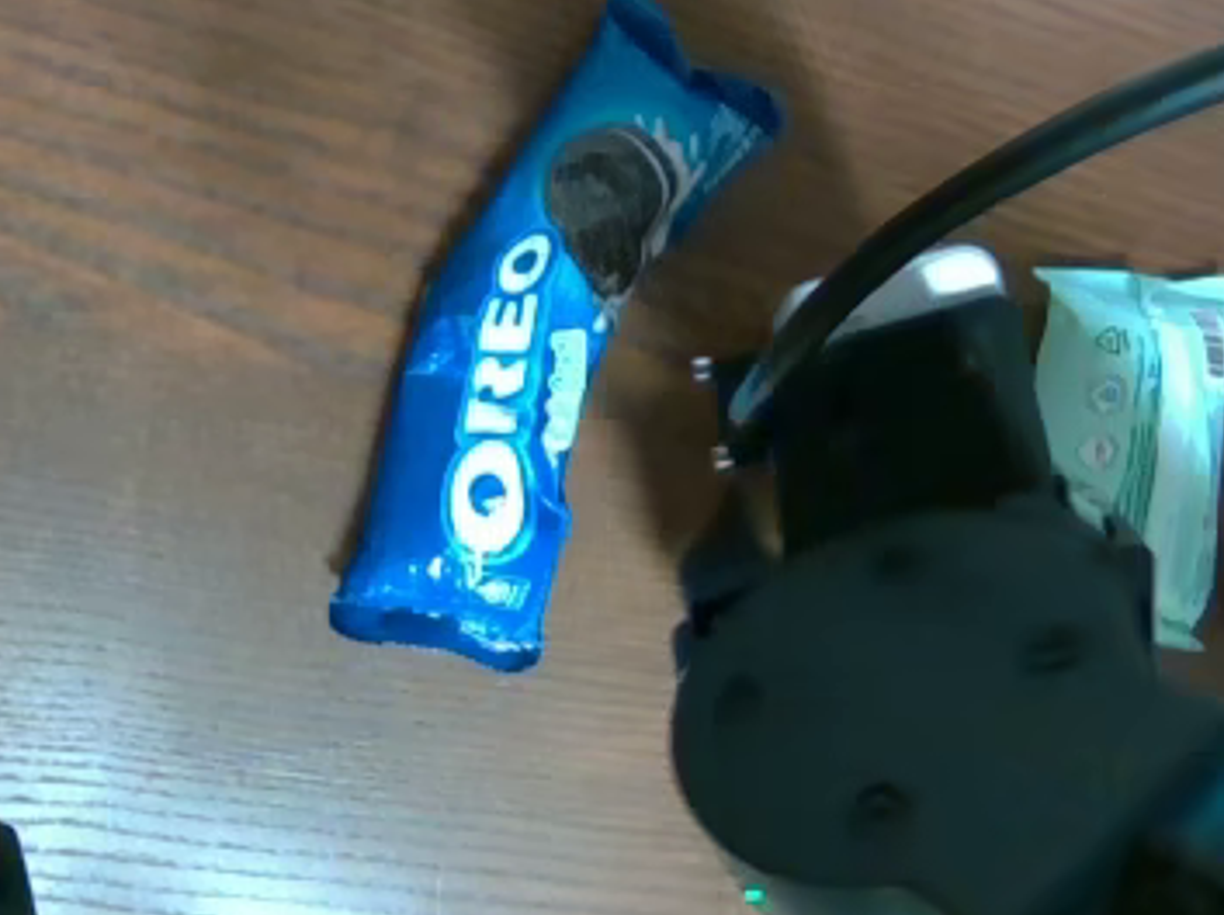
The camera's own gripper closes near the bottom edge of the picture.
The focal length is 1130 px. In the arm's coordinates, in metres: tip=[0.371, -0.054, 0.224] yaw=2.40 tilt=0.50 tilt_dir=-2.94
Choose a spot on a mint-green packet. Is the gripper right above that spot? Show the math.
Mint-green packet: pixel (1142, 330)
Spot straight below the gripper: (300, 564)
Error right in the picture: about 0.258 m
Error up in the picture: about 0.072 m
Picture right, in the arm's axes = (cos(yaw), sin(yaw)) = (cos(2.40), sin(2.40)) = (-0.737, 0.675)
Picture up, in the arm's axes = (-sin(yaw), cos(yaw)) = (-0.675, -0.737)
Move = error right * picture right + error up * picture up = 0.258 * (-0.737, 0.675) + 0.072 * (-0.675, -0.737) = (-0.239, 0.121) m
Target = tip + move = (0.371, -0.054) + (-0.239, 0.121) = (0.132, 0.067) m
Length of the move = sqrt((-0.239)^2 + 0.121^2) = 0.268 m
Lined up (within 0.02 m)? 0.268 >= 0.02, so no
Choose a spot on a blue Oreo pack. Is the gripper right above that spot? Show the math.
Blue Oreo pack: pixel (657, 126)
Spot straight below the gripper: (300, 564)
Error right in the picture: about 0.090 m
Error up in the picture: about 0.121 m
Picture right, in the arm's axes = (cos(yaw), sin(yaw)) = (cos(2.40), sin(2.40)) = (-0.737, 0.675)
Picture up, in the arm's axes = (-sin(yaw), cos(yaw)) = (-0.675, -0.737)
Move = error right * picture right + error up * picture up = 0.090 * (-0.737, 0.675) + 0.121 * (-0.675, -0.737) = (-0.148, -0.028) m
Target = tip + move = (0.371, -0.054) + (-0.148, -0.028) = (0.223, -0.082) m
Length of the move = sqrt((-0.148)^2 + (-0.028)^2) = 0.151 m
Lined up (within 0.02 m)? 0.151 >= 0.02, so no
